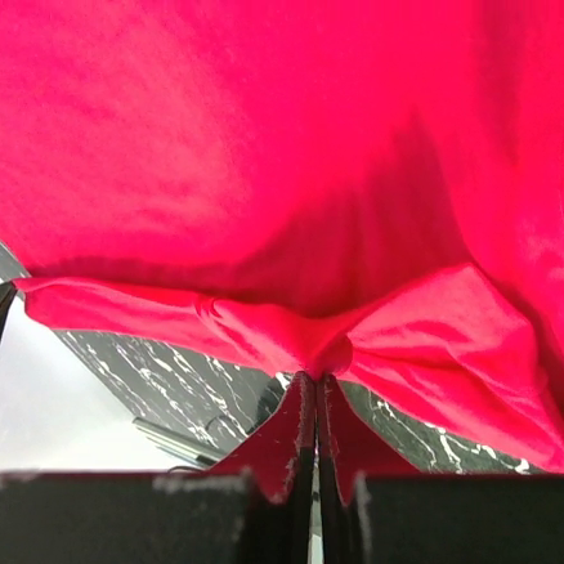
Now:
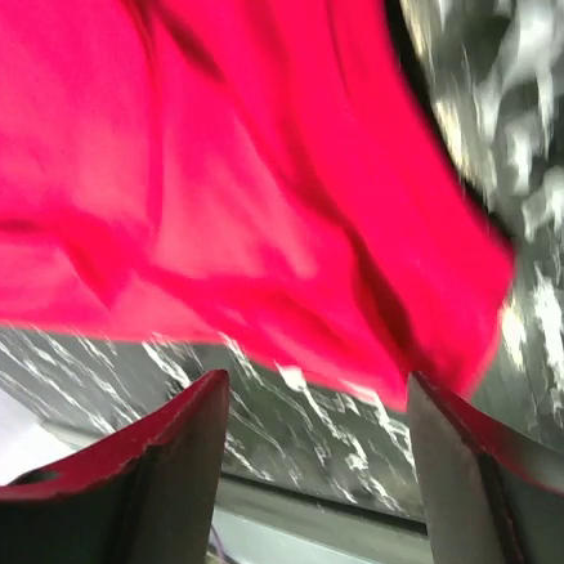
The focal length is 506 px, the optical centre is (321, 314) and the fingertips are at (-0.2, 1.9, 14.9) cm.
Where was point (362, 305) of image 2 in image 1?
[537, 386]
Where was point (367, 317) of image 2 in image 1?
[540, 395]
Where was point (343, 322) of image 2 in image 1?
[512, 395]
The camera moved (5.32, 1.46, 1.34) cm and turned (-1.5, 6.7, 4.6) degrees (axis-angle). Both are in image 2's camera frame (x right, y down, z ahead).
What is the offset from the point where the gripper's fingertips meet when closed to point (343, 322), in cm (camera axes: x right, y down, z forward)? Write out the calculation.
Same point in image 1: (512, 395)
Lens distortion: small
Without the rotation = (512, 395) rotated by (1.5, -6.7, -4.6) degrees = (452, 366)
Disparity in x = 452 - 343 = 109 px
Pixels from centre = 452 - 321 = 131 px
Depth = (focal length * move right - pixels from centre * move ahead) / disparity = (506 * 5.32 - 131 * 1.34) / 109 = (2691.92 - 175.54) / 109 = 2516.38 / 109 = 23.1 cm
Right of the camera = (x - centre x) * depth / focal length = (343 - 321) * 23.1 / 506 = 1.0 cm
Down from the camera = (y - centre y) * depth / focal length = (322 - 314) * 23.1 / 506 = 0.4 cm
From the fingertips = (right, down, depth) - fingertips = (1.0, 0.4, 23.1) - (-0.2, 1.9, 14.9) = (1.2, -1.5, 8.2) cm
Is that point where the fingertips would close? no
